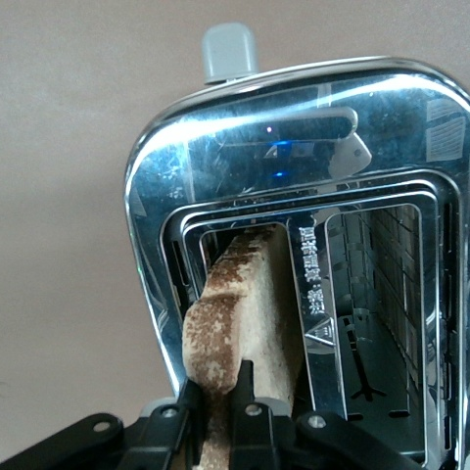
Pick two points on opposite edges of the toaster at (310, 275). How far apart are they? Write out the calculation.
Real size ≈ 15.3 cm
Edge pixels: (310, 65), (310, 405)
Size in the image = 405 - 65 = 340 px
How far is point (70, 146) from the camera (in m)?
0.334
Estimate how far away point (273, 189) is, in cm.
14.7
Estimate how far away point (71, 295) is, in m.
0.384
